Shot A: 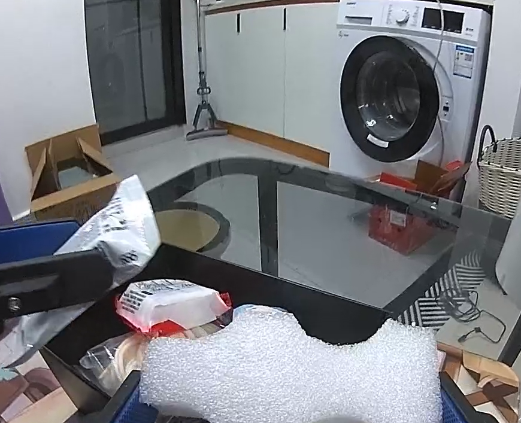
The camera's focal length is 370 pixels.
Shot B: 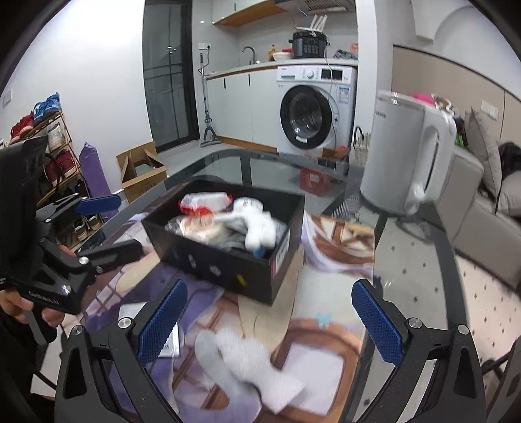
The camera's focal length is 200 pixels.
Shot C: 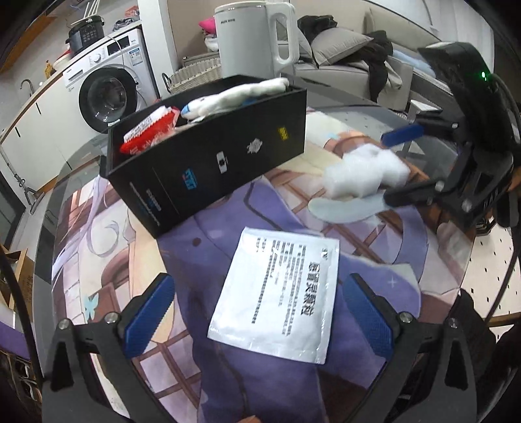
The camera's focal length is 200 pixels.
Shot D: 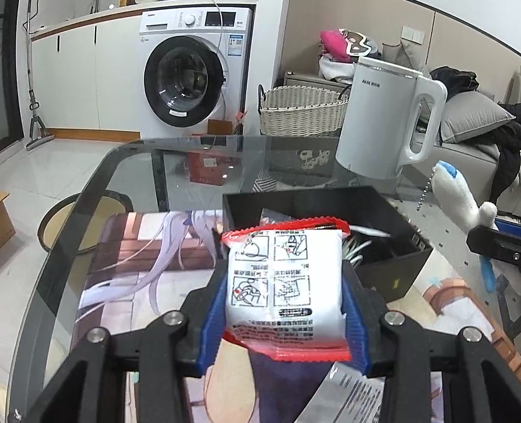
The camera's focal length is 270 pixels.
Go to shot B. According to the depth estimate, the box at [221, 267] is 0.2 metres from the camera.
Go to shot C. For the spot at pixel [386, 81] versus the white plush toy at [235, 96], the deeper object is the spot at pixel [386, 81].
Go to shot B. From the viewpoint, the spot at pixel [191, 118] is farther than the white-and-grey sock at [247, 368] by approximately 1.9 metres.
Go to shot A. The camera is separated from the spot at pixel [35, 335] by 0.1 metres.
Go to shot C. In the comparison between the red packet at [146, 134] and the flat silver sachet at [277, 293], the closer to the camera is the flat silver sachet.
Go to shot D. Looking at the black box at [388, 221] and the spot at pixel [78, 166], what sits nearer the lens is the black box at [388, 221].
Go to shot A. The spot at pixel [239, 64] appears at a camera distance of 2.1 metres.
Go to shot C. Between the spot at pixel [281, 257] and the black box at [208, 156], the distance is 0.1 metres.
